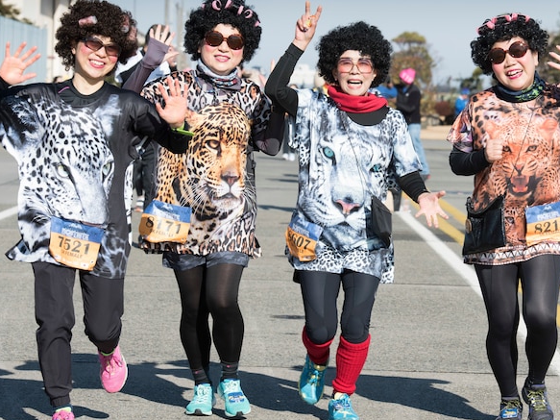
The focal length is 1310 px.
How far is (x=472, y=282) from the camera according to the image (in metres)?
10.4

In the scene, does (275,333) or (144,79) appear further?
(275,333)

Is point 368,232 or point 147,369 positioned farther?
point 147,369

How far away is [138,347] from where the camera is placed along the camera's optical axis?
292 inches

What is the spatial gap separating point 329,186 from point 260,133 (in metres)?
0.40

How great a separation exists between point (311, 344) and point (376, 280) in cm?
42

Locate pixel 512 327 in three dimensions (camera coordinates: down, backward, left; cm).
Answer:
(52, -582, -104)

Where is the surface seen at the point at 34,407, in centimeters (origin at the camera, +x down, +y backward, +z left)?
(89, -592, 111)

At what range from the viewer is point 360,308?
5.82m

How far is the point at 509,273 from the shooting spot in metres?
5.77

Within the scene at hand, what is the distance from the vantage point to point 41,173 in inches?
214

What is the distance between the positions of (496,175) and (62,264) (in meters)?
1.90

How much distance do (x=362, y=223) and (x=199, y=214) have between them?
72 cm

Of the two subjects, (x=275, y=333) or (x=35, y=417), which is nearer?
(x=35, y=417)

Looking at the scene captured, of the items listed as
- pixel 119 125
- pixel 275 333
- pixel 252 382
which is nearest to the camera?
pixel 119 125

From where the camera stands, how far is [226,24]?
5972mm

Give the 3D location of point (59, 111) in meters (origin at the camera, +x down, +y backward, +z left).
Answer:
(-0.41, -5.47, 0.92)

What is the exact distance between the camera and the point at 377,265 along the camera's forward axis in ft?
19.2

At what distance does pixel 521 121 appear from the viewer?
225 inches

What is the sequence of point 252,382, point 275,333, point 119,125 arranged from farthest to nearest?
point 275,333
point 252,382
point 119,125

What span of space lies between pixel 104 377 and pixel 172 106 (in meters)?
1.26

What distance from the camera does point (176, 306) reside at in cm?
885

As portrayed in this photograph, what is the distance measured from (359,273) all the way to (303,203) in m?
0.40
